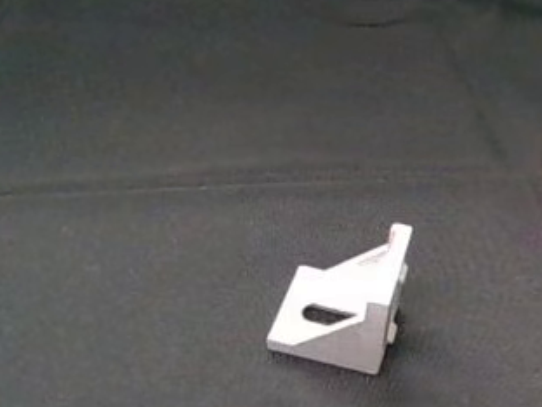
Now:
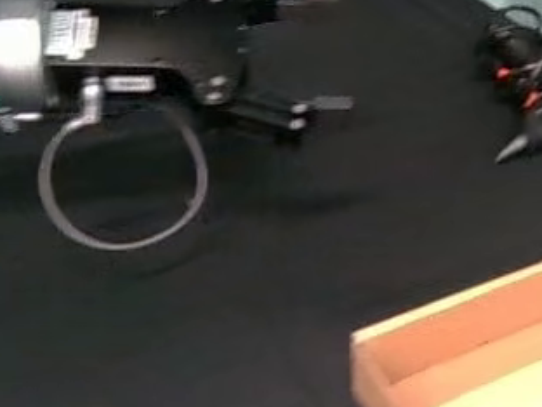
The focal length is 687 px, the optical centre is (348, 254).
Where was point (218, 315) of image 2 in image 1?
[424, 72]
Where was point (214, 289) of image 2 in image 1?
[425, 52]
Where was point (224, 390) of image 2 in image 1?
[418, 129]
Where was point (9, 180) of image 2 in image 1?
out of view
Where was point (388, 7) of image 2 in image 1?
out of view
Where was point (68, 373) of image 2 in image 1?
[276, 78]
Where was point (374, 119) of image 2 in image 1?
out of view
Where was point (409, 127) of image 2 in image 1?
out of view
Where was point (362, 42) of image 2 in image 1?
out of view
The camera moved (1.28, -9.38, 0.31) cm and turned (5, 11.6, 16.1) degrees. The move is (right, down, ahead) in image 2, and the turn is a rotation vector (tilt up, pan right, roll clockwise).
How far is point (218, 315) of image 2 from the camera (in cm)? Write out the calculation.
Match in image 1: (424, 72)
Lens distortion: small
With the camera's turn undone = (424, 72) rotated by (-5, -11.6, -16.1) degrees = (242, 139)
Shift in y = 139 - 315 = -176 px
Pixels from centre = 139 - 254 = -115 px
Depth = (focal length · move down - pixels from centre · move ahead) / shift = (687 · (-9.38) - (-115) · 0.31) / (-176) = (-6444.06 - (-35.65)) / (-176) = -6408.41 / (-176) = 36.4 cm
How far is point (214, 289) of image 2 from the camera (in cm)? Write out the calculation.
Match in image 1: (425, 52)
Lens distortion: small
With the camera's turn undone = (425, 52) rotated by (-5, -11.6, -16.1) degrees = (237, 120)
Shift in y = 120 - 289 = -169 px
Pixels from centre = 120 - 254 = -134 px
Depth = (focal length · move down - pixels from centre · move ahead) / shift = (687 · (-9.38) - (-134) · 0.31) / (-169) = (-6444.06 - (-41.54)) / (-169) = -6402.52 / (-169) = 37.9 cm
